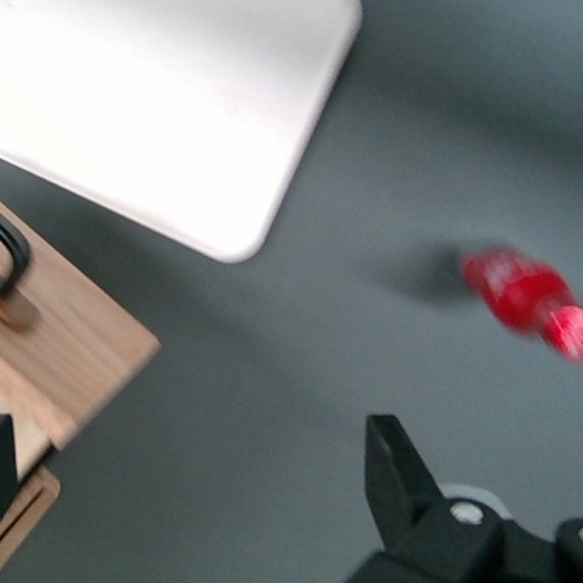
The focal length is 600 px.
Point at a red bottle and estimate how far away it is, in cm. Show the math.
Pixel: (526, 293)
Opposite edges: (510, 326), (559, 276)
Apparent size = √((559 − 510)² + (326 − 276)²) = 70 px
Real size ≈ 4.9 cm
Distance = focal length × real size / apparent size = 600 × 4.9 / 70 = 42.0 cm
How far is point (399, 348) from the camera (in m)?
0.538
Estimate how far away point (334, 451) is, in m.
0.559
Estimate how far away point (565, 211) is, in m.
0.502
